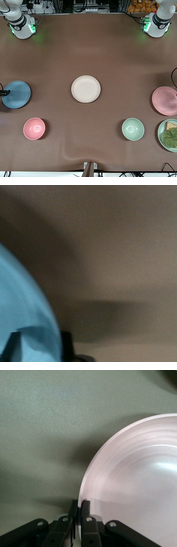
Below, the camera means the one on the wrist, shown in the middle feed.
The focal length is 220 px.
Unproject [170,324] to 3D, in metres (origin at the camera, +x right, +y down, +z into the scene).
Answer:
(0.049, 0.031, 0.145)

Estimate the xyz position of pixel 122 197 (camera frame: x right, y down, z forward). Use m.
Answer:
(0.015, -0.033, 0.099)

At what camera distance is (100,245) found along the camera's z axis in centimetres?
11.3

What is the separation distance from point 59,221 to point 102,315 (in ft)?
0.223

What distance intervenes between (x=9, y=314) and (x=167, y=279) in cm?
9.4

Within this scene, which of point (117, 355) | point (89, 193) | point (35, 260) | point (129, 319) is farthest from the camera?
point (117, 355)

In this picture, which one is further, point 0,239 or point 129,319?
point 129,319

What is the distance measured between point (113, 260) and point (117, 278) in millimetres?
11

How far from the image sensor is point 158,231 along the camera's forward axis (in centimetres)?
10.8

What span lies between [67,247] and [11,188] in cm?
4.0

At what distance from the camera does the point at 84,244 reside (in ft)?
0.371

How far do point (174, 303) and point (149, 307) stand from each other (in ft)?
0.046

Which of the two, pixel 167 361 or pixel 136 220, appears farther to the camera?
pixel 167 361

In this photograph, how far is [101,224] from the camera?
106mm

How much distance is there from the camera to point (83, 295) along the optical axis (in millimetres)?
134

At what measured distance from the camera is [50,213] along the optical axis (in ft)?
0.339

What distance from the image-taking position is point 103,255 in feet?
0.381

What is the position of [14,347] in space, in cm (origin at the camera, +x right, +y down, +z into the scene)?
(-4.6, 4.6, 13.5)

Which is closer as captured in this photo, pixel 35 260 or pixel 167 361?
pixel 35 260

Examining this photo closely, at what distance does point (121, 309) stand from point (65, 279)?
0.129 feet

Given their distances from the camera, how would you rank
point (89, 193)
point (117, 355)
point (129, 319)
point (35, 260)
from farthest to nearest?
point (117, 355) > point (129, 319) > point (35, 260) > point (89, 193)

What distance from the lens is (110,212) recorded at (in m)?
0.103

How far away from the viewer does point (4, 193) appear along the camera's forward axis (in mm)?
97
